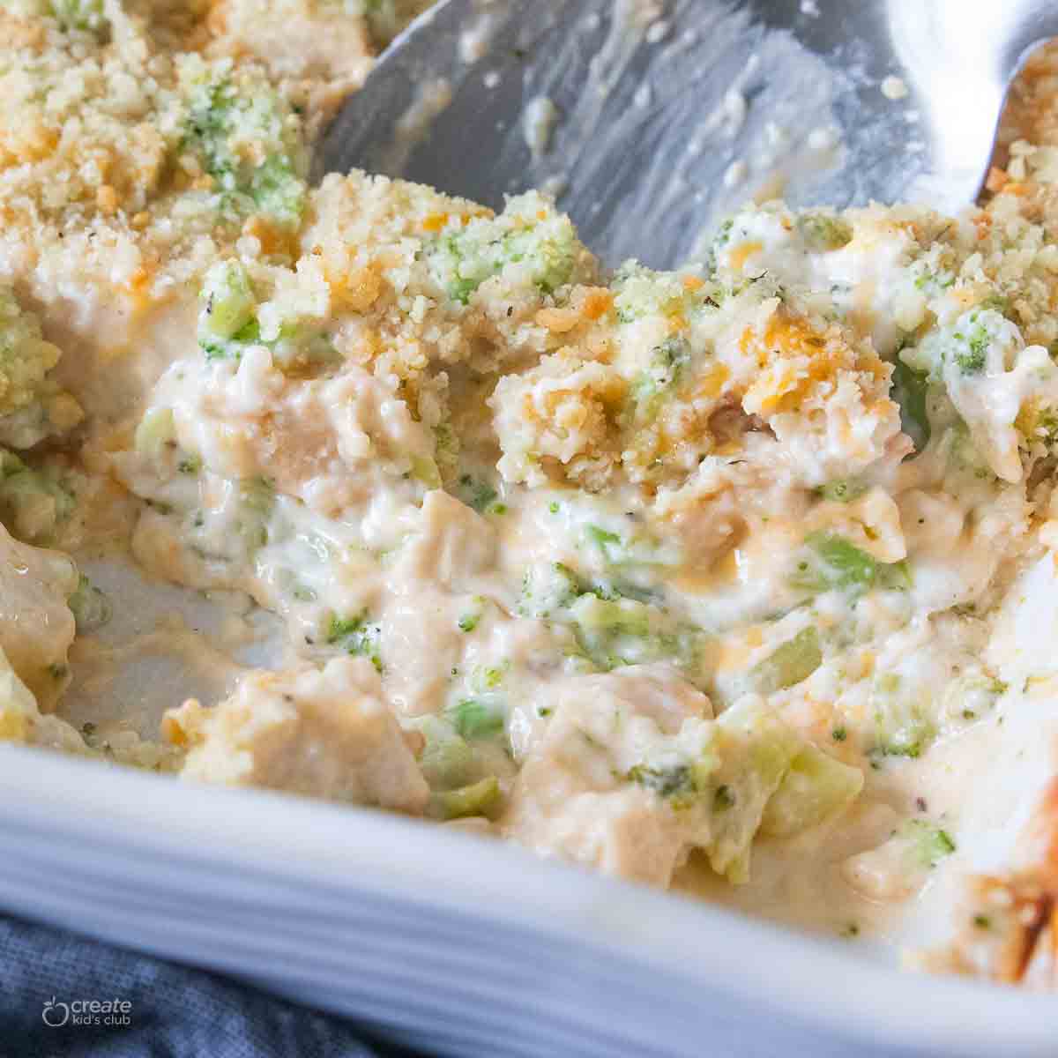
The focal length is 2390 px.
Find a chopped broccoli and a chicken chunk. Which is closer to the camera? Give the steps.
Chopped broccoli: at (232, 142), depth ≈ 34.7 cm
Chicken chunk: at (305, 739), depth ≈ 26.9 cm
Comparison: 26.9 < 34.7
Closer: chicken chunk
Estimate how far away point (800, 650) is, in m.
0.311
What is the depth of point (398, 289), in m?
0.321
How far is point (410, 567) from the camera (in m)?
0.311
